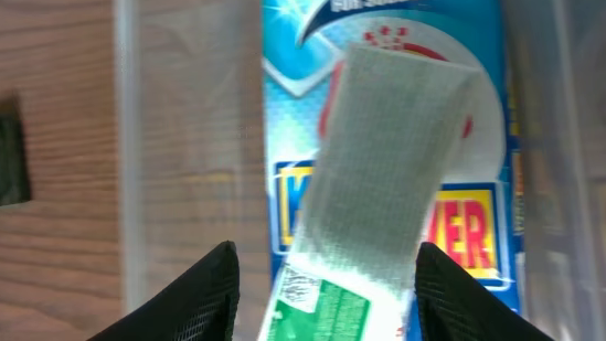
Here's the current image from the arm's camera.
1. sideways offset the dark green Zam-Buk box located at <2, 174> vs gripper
Left: 209 millimeters.
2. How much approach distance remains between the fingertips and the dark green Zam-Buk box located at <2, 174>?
125 millimeters.
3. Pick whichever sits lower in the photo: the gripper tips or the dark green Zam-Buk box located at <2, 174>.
The gripper tips.
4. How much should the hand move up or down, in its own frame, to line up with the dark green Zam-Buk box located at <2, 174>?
Down: 44 millimeters.
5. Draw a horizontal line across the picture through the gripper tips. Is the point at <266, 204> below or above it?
Above.
